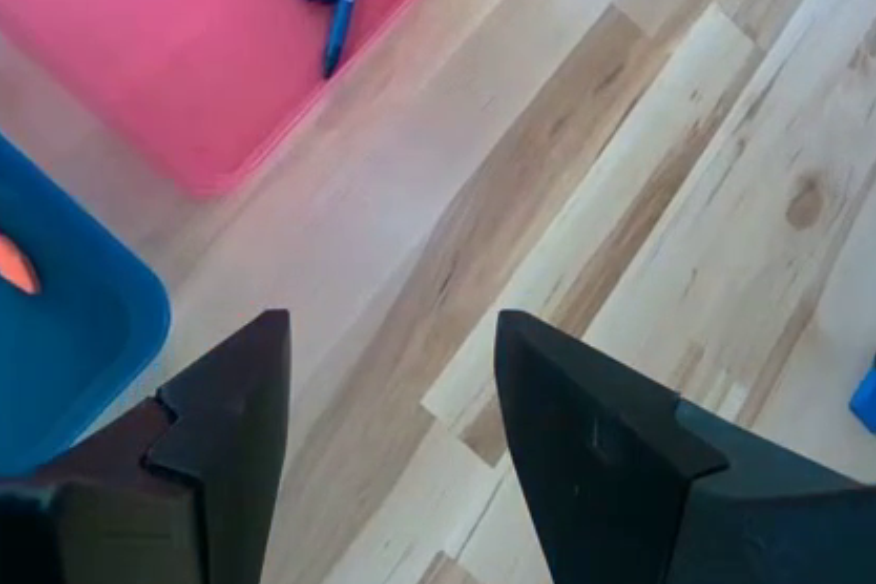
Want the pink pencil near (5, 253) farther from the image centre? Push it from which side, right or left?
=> right
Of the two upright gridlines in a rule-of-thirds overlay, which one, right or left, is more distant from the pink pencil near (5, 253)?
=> right
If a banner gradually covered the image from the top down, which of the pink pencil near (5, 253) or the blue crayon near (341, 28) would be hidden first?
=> the blue crayon
